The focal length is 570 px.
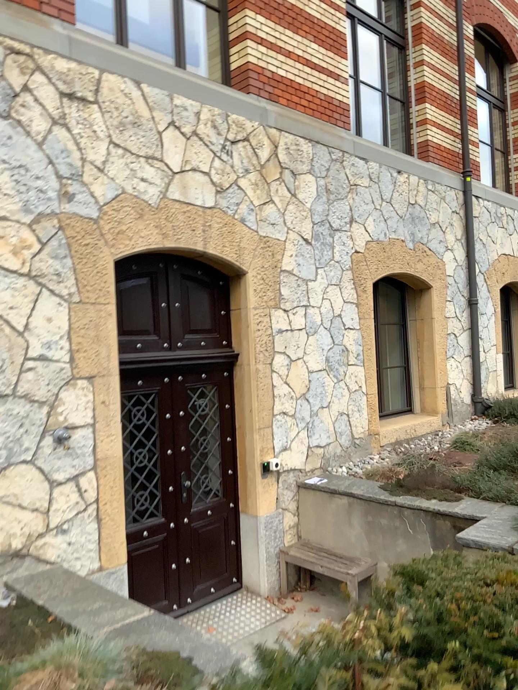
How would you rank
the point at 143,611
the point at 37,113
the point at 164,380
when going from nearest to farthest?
the point at 143,611, the point at 37,113, the point at 164,380

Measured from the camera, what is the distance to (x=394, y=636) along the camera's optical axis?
1.28m

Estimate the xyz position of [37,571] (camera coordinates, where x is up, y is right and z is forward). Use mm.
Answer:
(-1341, -1261, 3279)

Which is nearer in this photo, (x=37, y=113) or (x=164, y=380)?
(x=37, y=113)

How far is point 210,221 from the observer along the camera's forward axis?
471cm

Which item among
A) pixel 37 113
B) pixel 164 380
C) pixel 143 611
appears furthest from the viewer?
pixel 164 380

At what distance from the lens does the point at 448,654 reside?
1239 millimetres

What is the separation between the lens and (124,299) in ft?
14.2

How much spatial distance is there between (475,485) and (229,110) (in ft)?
12.2

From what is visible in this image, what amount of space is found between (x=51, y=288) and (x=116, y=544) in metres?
1.84

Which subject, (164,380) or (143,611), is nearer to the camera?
(143,611)

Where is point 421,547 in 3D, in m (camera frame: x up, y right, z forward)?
(-1.62, 1.26, 4.41)

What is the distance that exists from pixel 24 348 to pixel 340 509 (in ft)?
9.73

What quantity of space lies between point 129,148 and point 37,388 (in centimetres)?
185

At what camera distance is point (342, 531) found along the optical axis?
496cm

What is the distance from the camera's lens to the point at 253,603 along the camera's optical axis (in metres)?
4.88

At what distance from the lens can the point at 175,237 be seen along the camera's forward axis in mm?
4461

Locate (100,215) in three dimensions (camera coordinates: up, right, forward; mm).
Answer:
(849, -1100, 3986)

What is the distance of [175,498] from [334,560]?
4.72 ft

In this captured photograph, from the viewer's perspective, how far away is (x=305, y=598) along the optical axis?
15.5 ft

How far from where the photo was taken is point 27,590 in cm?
315

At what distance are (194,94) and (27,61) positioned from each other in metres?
1.34
